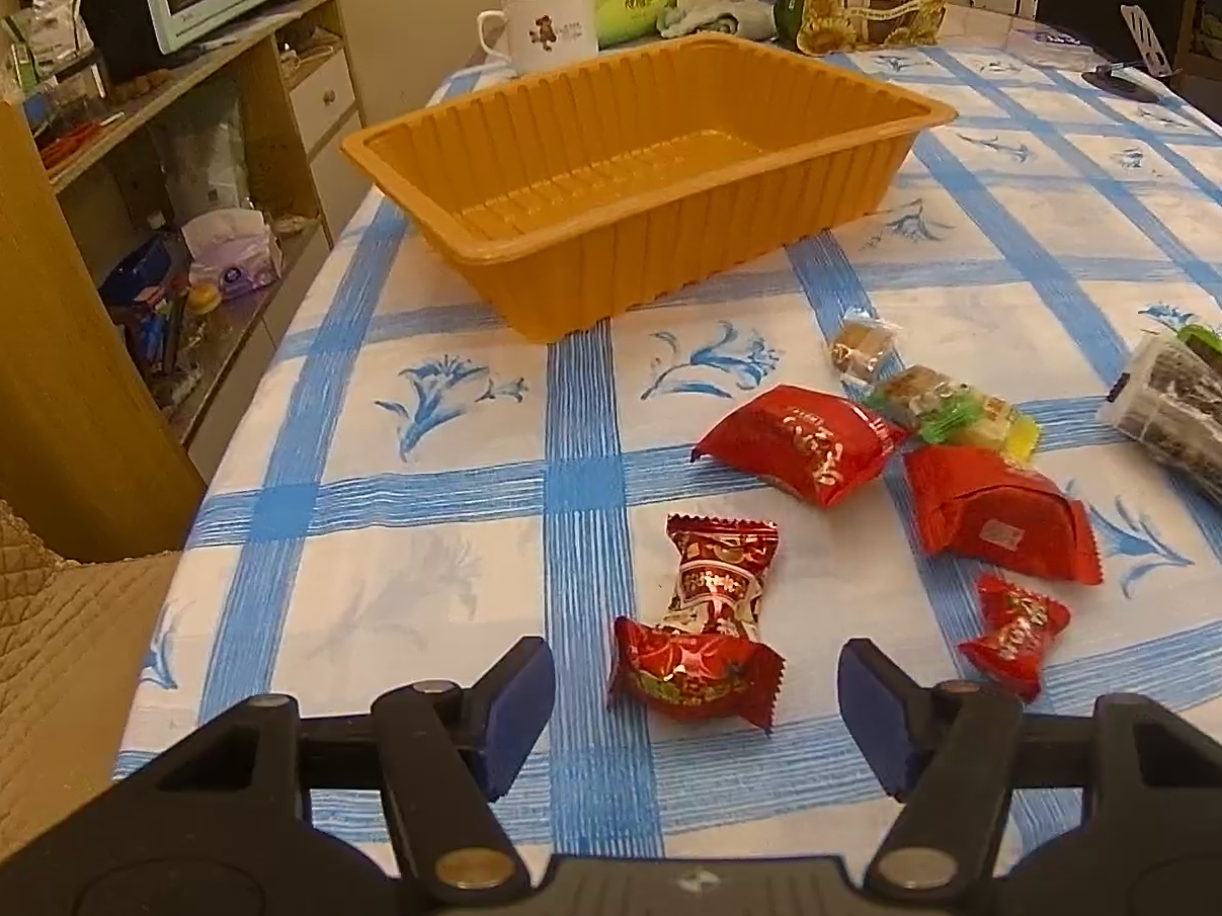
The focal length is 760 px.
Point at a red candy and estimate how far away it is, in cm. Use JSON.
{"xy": [809, 442], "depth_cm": 23.4}
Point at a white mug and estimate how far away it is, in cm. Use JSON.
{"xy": [545, 21], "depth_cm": 55.8}
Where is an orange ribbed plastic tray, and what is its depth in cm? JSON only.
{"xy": [674, 190], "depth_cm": 28.3}
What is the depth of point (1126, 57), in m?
0.989
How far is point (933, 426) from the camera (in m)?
0.257
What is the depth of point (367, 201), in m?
0.452
